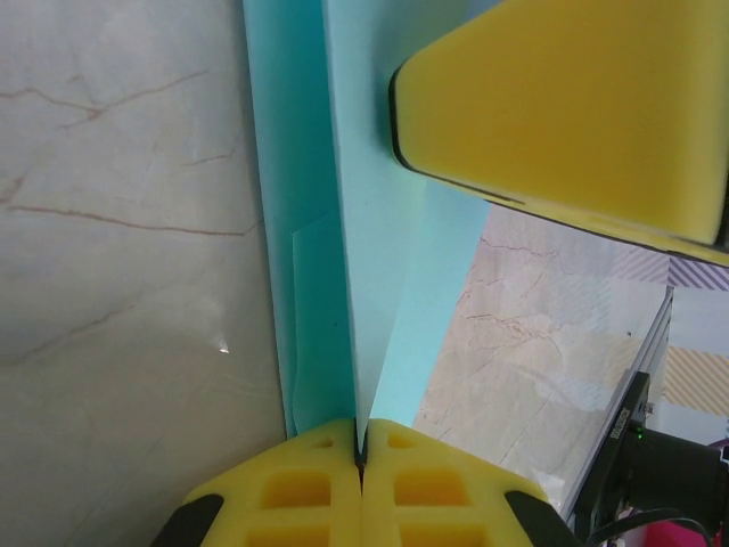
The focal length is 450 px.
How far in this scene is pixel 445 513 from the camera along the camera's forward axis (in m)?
0.06

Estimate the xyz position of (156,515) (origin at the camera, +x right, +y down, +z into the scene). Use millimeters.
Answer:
(-30, 36, 66)

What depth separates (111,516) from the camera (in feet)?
0.20

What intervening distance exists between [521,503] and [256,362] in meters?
0.05

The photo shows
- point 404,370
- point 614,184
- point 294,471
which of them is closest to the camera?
point 614,184

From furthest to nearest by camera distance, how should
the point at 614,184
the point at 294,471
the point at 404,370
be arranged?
the point at 404,370, the point at 294,471, the point at 614,184

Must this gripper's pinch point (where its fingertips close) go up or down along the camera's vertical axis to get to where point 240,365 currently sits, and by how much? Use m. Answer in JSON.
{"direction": "up", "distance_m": 0.020}

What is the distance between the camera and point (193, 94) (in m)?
0.06

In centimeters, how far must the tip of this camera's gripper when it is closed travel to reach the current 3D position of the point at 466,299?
5.9

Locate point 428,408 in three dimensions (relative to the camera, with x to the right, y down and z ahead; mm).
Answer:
(20, 37, 125)

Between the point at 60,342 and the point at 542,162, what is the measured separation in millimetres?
62

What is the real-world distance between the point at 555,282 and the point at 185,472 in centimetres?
17.5

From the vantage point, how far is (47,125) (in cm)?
5.0

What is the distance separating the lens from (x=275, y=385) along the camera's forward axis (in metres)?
0.08

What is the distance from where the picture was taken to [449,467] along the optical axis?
0.07 meters

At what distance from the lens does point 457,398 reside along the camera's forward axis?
0.450 feet

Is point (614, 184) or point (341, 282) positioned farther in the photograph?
point (341, 282)

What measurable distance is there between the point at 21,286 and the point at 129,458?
28mm

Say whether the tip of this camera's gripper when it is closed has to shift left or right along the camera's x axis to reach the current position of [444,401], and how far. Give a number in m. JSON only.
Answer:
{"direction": "right", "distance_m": 0.025}

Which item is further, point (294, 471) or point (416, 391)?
point (416, 391)

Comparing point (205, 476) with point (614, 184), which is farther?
point (205, 476)

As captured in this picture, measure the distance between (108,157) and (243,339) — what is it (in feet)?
0.11

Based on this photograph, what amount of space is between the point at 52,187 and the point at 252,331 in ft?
0.12

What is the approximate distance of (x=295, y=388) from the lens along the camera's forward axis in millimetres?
83

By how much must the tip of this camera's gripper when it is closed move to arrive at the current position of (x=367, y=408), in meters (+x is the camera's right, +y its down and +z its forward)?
(0.001, -0.007, 0.001)

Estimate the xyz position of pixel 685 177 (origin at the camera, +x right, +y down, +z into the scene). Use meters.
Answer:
(0.034, -0.010, 0.046)

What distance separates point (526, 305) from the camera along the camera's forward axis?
0.17 meters
